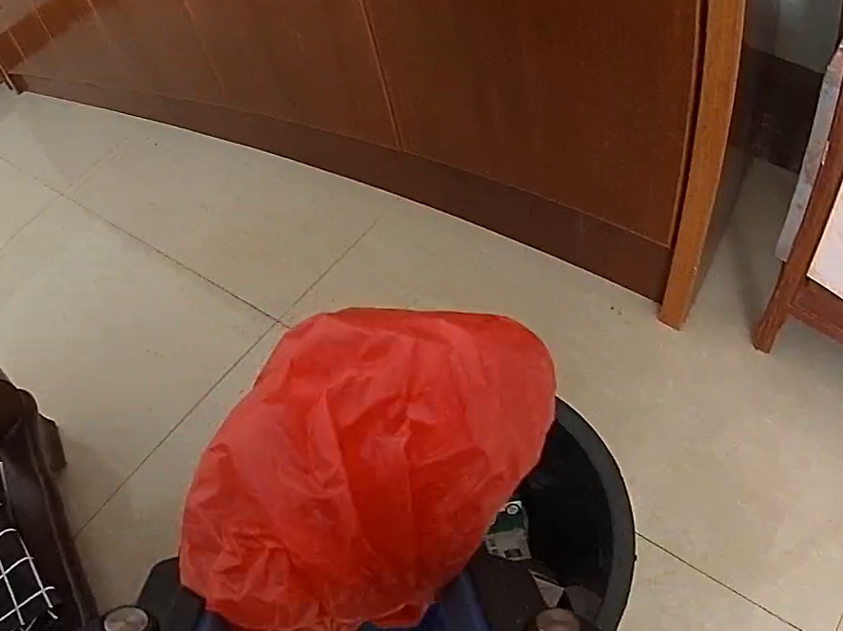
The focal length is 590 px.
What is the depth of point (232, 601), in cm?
8.1
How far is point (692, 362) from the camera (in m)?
0.586
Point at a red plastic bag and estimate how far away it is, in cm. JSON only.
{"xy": [348, 487], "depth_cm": 8.0}
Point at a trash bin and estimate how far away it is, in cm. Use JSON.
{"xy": [576, 501], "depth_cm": 37.6}
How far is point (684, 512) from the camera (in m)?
0.498
